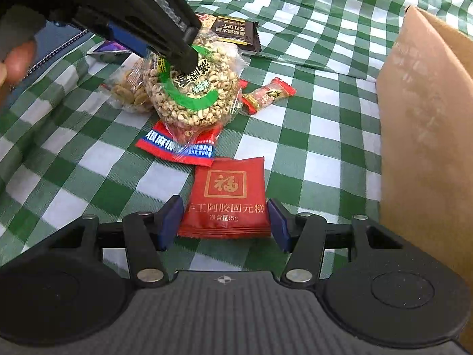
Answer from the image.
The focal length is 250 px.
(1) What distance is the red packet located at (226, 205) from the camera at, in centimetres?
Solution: 14.4 centimetres
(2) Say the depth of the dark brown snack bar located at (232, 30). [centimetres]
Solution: 30.9 centimetres
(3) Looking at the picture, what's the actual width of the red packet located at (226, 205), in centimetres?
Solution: 4.5 centimetres
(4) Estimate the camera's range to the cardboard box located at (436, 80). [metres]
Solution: 0.135 metres
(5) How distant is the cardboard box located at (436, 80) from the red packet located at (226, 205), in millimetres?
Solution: 179 millimetres
